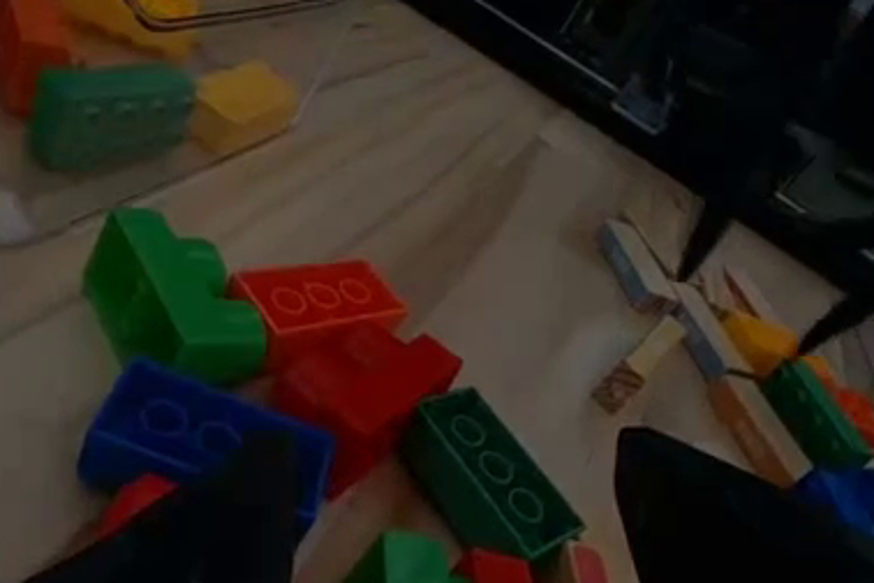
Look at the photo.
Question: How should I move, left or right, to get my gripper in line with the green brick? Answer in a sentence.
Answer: To reach the green brick, the hand has to go right.

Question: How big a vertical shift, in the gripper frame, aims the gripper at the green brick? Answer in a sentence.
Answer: In the wrist camera image, the vertical offset of the green brick from the gripper's pointing line is 77mm down.

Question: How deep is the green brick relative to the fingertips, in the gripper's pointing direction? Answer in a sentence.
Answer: In the gripper's forward direction, the gap from the tips to the green brick measures 132mm.

